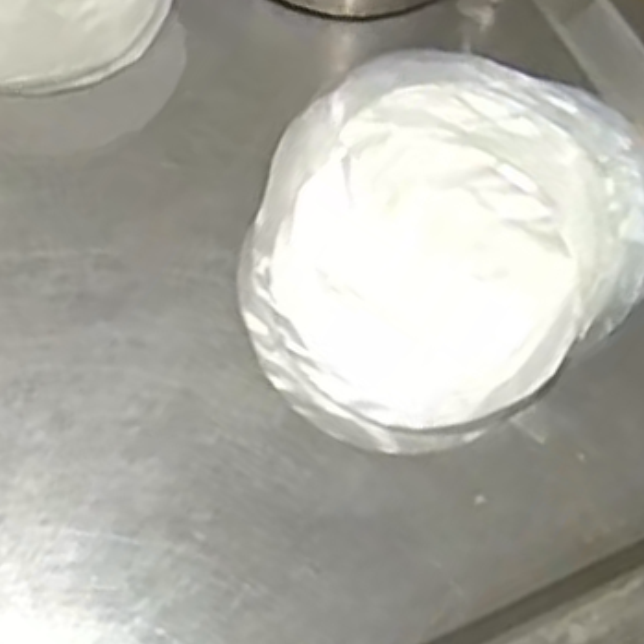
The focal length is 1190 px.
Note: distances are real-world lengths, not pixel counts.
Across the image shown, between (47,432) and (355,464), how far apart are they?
123mm

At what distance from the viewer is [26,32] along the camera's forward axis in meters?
0.551

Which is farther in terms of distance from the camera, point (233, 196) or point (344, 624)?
point (233, 196)

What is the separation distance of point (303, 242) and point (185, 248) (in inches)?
2.05

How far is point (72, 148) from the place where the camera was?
525mm

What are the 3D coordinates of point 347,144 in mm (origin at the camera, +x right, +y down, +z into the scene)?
(11, -77, 516)

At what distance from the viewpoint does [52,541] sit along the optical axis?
0.458m

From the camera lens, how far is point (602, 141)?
1.785ft

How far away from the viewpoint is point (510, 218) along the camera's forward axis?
0.510 meters

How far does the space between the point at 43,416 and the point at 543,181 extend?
0.234 meters

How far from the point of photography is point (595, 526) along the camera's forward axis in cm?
47.8

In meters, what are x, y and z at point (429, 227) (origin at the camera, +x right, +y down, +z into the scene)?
(0.045, -0.040, 0.507)

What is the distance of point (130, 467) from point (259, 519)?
2.16 inches

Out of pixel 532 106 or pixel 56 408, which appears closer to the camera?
pixel 56 408

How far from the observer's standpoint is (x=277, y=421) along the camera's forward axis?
484 mm

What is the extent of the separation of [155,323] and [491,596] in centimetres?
17.3

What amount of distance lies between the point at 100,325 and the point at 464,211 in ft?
0.529

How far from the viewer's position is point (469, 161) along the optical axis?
52.0 cm

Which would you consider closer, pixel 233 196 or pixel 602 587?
pixel 602 587

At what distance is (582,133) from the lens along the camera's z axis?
53.8 centimetres

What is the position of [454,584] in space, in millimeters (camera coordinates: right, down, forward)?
(51, 100, 464)
